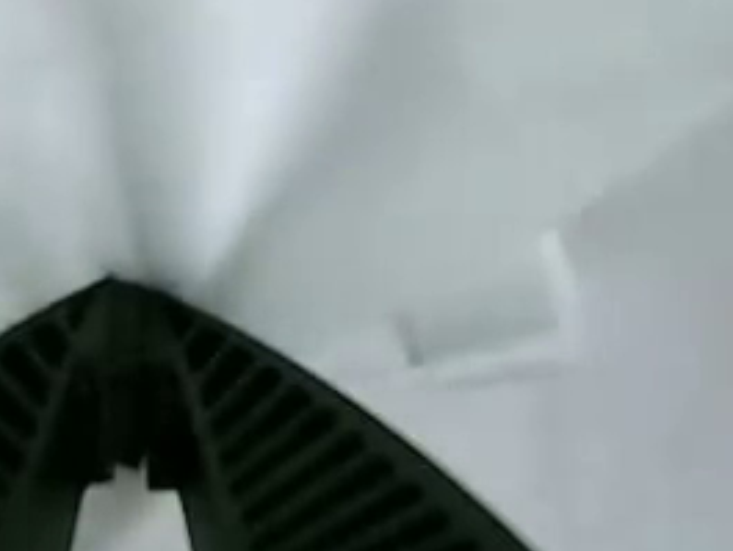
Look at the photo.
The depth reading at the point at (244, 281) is 14.6 cm.
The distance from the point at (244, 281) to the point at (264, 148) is 1.6 cm.
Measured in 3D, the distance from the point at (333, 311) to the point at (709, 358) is 4.3 cm.
